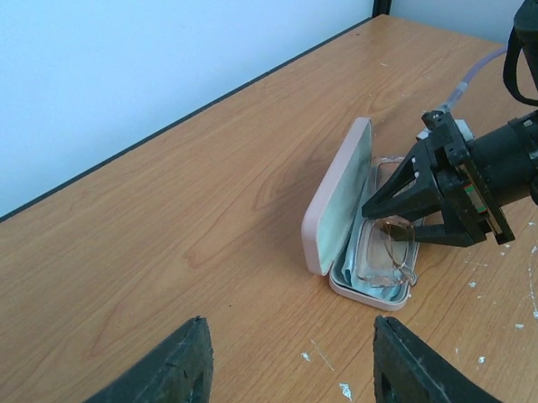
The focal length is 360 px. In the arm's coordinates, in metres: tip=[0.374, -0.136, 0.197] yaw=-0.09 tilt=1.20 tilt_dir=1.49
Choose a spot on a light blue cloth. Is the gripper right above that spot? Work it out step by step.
Light blue cloth: at (351, 272)
Spot straight below the gripper: below the picture
Error right in the picture ≈ 0.046 m
Error up in the picture ≈ 0.131 m
Picture right, in the arm's axes = (cos(yaw), sin(yaw)) = (cos(-0.09), sin(-0.09)) = (0.996, -0.090)
Picture up, in the arm's axes = (-sin(yaw), cos(yaw)) = (0.090, 0.996)
Move = error right * picture right + error up * picture up = 0.046 * (0.996, -0.090) + 0.131 * (0.090, 0.996) = (0.058, 0.126) m
Goal = tip + move = (0.374, -0.136) + (0.058, 0.126) = (0.432, -0.010) m
Length of the move = sqrt(0.058^2 + 0.126^2) = 0.139 m
Lined up (within 0.02 m)? 0.139 >= 0.02, so no
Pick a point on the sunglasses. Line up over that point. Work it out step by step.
Sunglasses: at (383, 260)
Spot straight below the gripper: below the picture
Error right in the picture ≈ 0.076 m
Error up in the picture ≈ 0.140 m
Picture right, in the arm's axes = (cos(yaw), sin(yaw)) = (cos(-0.09), sin(-0.09)) = (0.996, -0.090)
Picture up, in the arm's axes = (-sin(yaw), cos(yaw)) = (0.090, 0.996)
Move = error right * picture right + error up * picture up = 0.076 * (0.996, -0.090) + 0.140 * (0.090, 0.996) = (0.088, 0.133) m
Goal = tip + move = (0.374, -0.136) + (0.088, 0.133) = (0.462, -0.003) m
Length of the move = sqrt(0.088^2 + 0.133^2) = 0.159 m
Lined up before the move (within 0.02 m)? 0.159 >= 0.02, so no
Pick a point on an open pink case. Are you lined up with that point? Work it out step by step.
Open pink case: at (336, 203)
Spot straight below the gripper: below the picture
Error right in the picture ≈ 0.035 m
Error up in the picture ≈ 0.170 m
Picture right, in the arm's axes = (cos(yaw), sin(yaw)) = (cos(-0.09), sin(-0.09)) = (0.996, -0.090)
Picture up, in the arm's axes = (-sin(yaw), cos(yaw)) = (0.090, 0.996)
Move = error right * picture right + error up * picture up = 0.035 * (0.996, -0.090) + 0.170 * (0.090, 0.996) = (0.050, 0.166) m
Goal = tip + move = (0.374, -0.136) + (0.050, 0.166) = (0.424, 0.030) m
Length of the move = sqrt(0.050^2 + 0.166^2) = 0.173 m
Lined up (within 0.02 m)? 0.173 >= 0.02, so no
